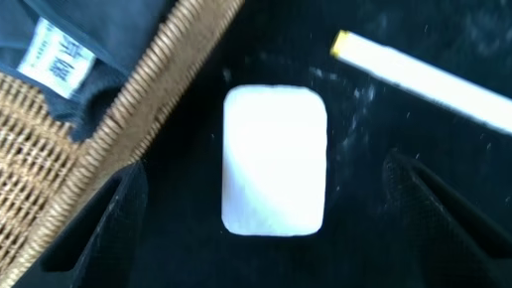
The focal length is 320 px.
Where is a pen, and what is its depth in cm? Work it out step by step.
Position in the image: (444, 84)
Edges: (442, 106), (456, 75)
Size in pixels = √((456 − 442)² + (106 − 75)²) = 34 px
Actual size ≈ 2.0 cm
Depth = focal length × actual size / size in pixels = 320 × 2.0 / 34 = 18.8 cm
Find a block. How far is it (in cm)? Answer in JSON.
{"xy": [275, 159], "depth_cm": 18.1}
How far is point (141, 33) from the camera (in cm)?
14.6
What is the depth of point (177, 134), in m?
0.201
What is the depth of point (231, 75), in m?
0.198
